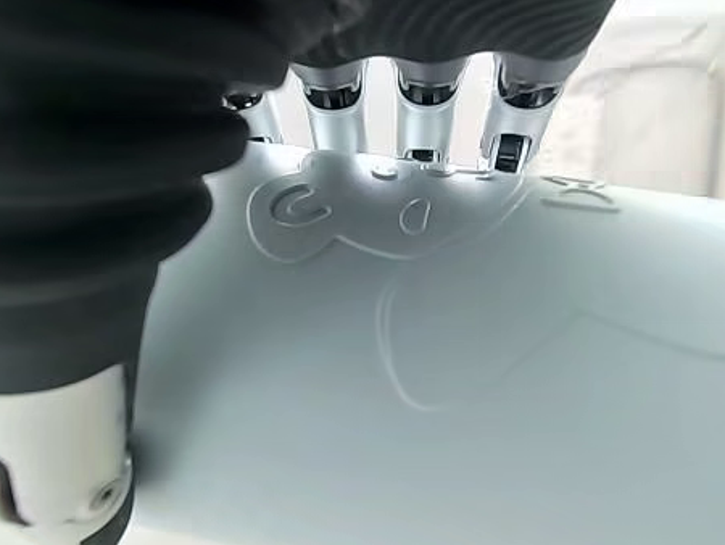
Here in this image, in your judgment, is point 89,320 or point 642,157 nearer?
point 89,320

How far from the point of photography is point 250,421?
3.53 inches

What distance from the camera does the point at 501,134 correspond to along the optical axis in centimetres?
14.1

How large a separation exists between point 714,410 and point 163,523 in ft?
0.335

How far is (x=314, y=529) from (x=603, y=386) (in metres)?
0.058

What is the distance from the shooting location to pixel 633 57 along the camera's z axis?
0.564 metres

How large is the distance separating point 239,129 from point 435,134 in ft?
0.310

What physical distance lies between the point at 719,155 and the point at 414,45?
60.6cm

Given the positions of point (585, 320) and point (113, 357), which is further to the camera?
point (585, 320)

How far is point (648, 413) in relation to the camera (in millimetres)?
83

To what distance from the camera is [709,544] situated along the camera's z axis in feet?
0.270

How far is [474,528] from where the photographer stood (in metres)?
0.089

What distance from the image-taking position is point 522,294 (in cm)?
9.2

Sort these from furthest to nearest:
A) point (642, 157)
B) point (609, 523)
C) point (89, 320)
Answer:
point (642, 157) → point (609, 523) → point (89, 320)

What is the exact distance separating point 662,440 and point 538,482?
0.021m

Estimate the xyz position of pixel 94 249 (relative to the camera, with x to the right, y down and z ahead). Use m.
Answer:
(-0.027, -0.002, 0.052)

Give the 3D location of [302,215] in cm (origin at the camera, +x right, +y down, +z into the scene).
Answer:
(-1.2, -1.1, 10.0)

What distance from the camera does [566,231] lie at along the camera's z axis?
0.317ft

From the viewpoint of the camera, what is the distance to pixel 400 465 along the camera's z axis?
87mm

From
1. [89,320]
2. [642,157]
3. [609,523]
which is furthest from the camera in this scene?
[642,157]

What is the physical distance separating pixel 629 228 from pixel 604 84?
1.842 feet

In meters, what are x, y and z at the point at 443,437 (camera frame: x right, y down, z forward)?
(0.014, 0.028, 0.087)
